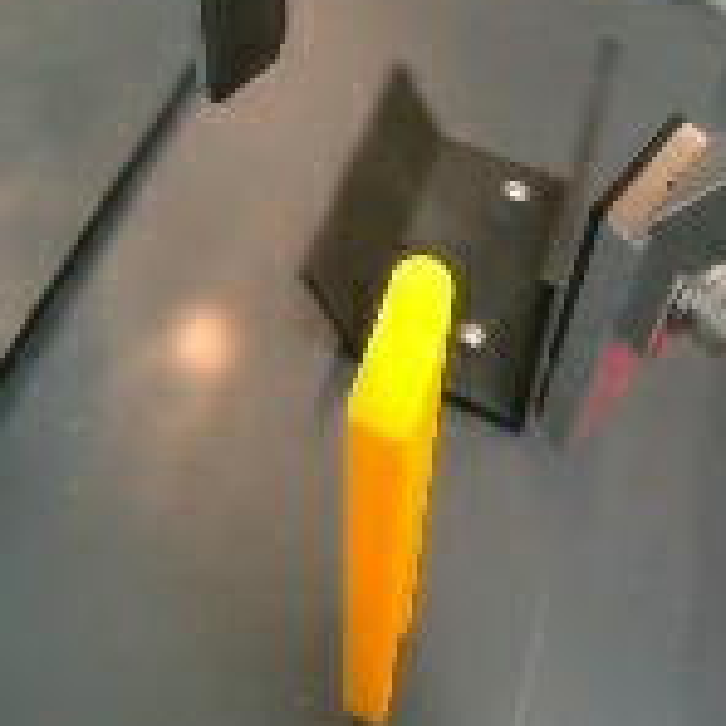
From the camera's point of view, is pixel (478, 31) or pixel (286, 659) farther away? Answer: Pixel (478, 31).
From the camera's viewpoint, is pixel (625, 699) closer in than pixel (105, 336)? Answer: Yes.
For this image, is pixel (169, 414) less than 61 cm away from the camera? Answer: Yes.
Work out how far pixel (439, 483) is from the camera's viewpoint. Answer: Approx. 33.2 cm.
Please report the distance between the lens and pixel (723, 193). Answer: Approx. 9.1 cm.
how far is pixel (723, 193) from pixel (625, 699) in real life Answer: Approx. 23.5 cm.
